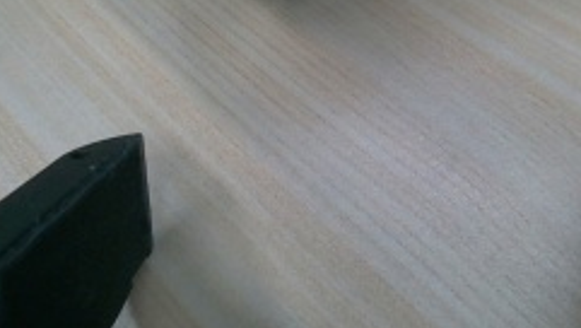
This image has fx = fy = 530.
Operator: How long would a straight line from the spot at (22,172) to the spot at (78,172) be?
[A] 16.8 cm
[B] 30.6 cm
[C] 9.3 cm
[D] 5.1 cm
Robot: D
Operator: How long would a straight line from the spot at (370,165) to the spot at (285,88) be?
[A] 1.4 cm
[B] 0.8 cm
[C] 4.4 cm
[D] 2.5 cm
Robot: D
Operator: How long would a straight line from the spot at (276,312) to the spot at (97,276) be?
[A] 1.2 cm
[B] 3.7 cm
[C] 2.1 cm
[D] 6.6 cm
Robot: B
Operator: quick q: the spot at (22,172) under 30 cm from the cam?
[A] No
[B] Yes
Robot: B
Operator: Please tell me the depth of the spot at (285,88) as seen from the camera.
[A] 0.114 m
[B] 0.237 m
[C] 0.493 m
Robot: A
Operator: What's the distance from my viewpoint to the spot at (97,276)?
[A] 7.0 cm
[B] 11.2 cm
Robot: A
